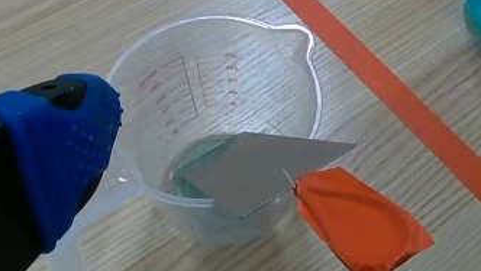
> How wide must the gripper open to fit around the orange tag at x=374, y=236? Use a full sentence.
The physical width of the orange tag at x=374, y=236 comes out to 0.7 inches.
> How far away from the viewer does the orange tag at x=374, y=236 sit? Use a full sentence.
In camera coordinates, the orange tag at x=374, y=236 has a depth of 5.2 inches.
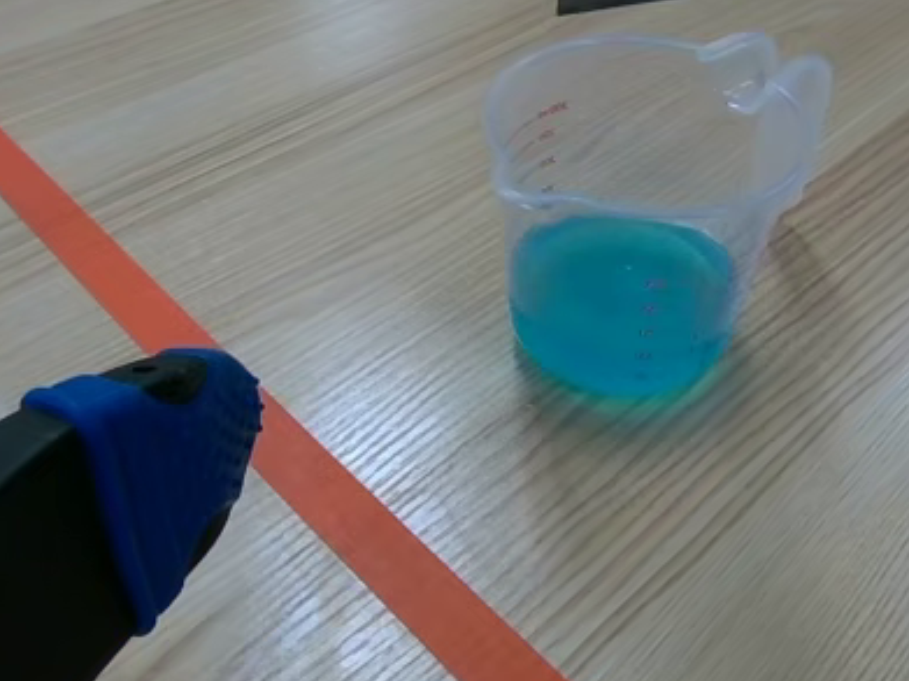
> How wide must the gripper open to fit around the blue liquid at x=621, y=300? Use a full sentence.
The physical width of the blue liquid at x=621, y=300 comes out to 2.7 inches.
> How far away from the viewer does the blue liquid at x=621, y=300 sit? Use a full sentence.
In camera coordinates, the blue liquid at x=621, y=300 has a depth of 10.6 inches.
